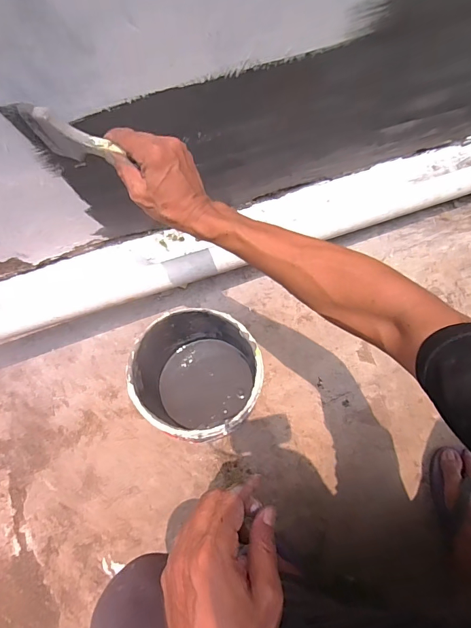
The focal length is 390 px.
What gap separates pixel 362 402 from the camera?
674 millimetres

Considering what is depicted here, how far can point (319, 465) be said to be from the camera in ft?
2.109

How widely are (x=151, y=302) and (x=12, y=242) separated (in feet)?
0.844

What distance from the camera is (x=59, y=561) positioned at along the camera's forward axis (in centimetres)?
61.2

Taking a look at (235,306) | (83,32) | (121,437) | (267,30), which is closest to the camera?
(83,32)

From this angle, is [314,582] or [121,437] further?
[121,437]

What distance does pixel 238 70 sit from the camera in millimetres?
498

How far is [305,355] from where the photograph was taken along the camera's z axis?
27.68 inches

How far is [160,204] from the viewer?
1.364ft

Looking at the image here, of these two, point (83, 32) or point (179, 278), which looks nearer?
point (83, 32)

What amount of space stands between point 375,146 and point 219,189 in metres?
0.301

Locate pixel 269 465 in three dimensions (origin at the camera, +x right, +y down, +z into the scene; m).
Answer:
(0.056, 0.253, 0.641)

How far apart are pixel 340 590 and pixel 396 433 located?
0.834ft

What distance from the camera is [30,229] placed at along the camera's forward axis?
0.655 meters

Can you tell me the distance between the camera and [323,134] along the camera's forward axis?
0.682 metres

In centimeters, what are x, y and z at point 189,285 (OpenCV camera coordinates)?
(-8.9, -5.5, 75.4)

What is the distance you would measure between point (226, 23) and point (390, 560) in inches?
29.22

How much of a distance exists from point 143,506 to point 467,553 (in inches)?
19.38

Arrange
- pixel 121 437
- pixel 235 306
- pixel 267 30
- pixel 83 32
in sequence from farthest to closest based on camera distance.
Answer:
pixel 235 306 > pixel 121 437 > pixel 267 30 > pixel 83 32

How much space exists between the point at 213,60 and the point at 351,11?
172 mm

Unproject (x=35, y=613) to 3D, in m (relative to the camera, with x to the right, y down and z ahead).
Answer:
(-0.312, 0.467, 0.585)

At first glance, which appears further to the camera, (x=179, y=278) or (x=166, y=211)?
(x=179, y=278)

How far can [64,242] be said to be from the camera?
2.354ft
